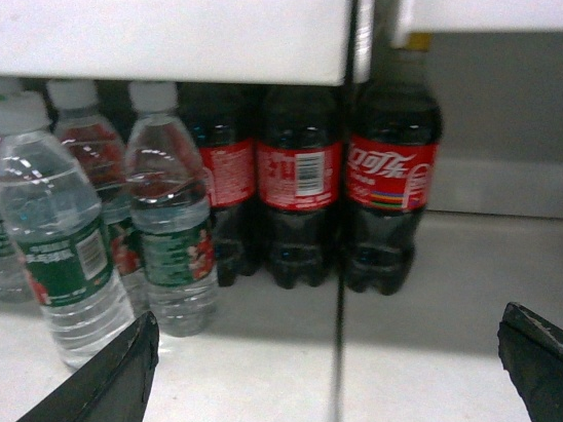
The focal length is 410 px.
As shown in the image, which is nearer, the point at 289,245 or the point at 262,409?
the point at 262,409

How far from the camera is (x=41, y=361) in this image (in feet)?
1.15

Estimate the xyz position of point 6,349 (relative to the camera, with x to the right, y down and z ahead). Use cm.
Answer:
(-24.3, 12.3, 36.1)

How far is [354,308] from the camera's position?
0.40 metres

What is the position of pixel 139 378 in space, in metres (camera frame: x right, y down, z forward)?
(-0.030, 0.036, 0.086)

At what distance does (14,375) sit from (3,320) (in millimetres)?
74

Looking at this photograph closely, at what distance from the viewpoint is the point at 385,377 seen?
0.33 metres

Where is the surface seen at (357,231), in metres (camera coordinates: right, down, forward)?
(0.071, 0.019, 0.384)

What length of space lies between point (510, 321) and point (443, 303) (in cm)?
33.4

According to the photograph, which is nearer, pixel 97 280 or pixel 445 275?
pixel 97 280

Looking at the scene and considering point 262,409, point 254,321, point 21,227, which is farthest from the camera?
point 254,321

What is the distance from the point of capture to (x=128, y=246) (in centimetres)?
34.8

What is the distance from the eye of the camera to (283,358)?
0.35 meters

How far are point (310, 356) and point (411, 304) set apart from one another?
0.12 m

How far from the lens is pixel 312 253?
1.328 feet

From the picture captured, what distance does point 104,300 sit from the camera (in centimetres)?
30.2

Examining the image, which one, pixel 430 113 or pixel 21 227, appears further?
pixel 430 113

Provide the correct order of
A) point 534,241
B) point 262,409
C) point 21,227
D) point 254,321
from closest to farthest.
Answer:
point 21,227 < point 262,409 < point 254,321 < point 534,241

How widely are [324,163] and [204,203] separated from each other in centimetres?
10.6

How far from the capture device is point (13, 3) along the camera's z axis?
0.474ft

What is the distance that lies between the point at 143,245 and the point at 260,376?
0.14m

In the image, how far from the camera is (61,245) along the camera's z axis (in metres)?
0.27

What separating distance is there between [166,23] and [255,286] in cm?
33.1
